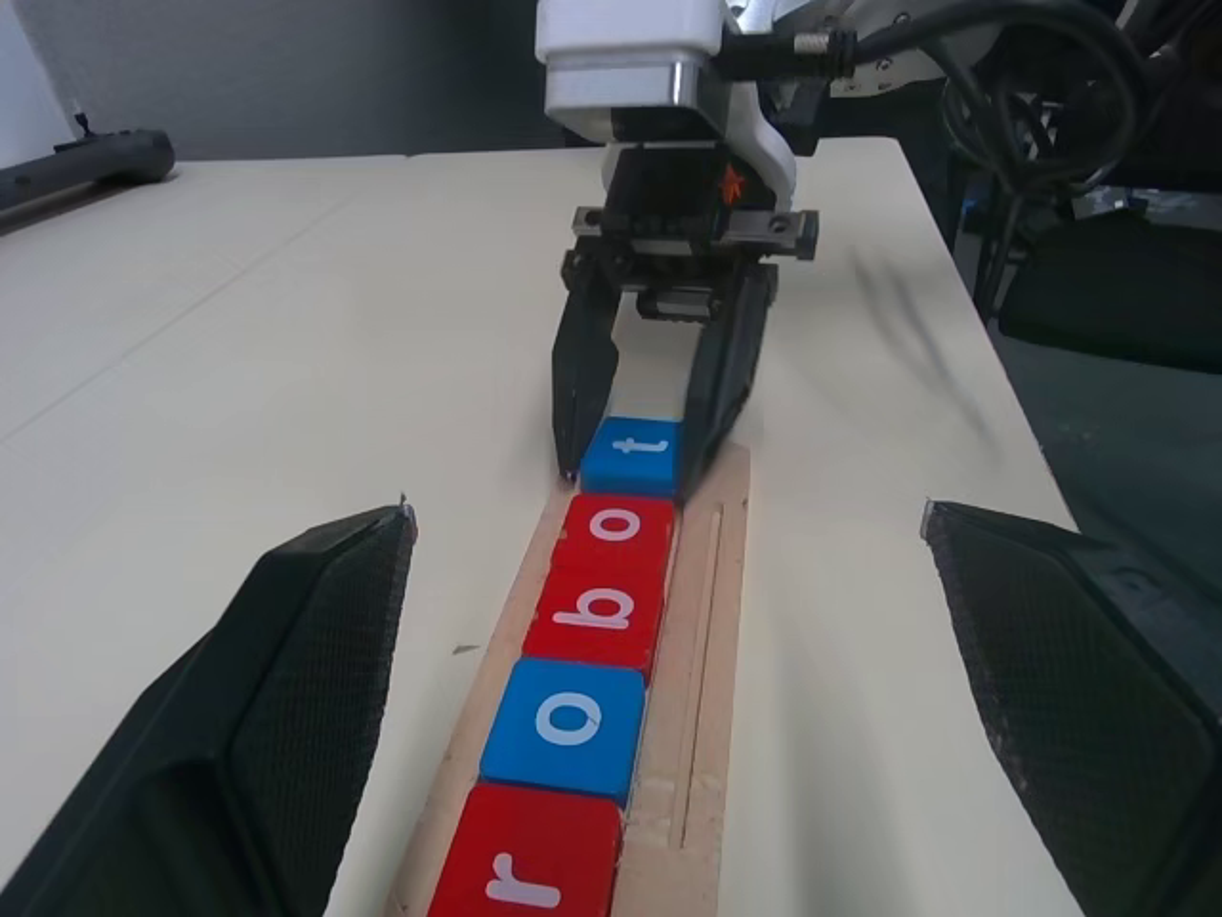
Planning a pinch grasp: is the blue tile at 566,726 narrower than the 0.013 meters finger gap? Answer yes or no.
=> no
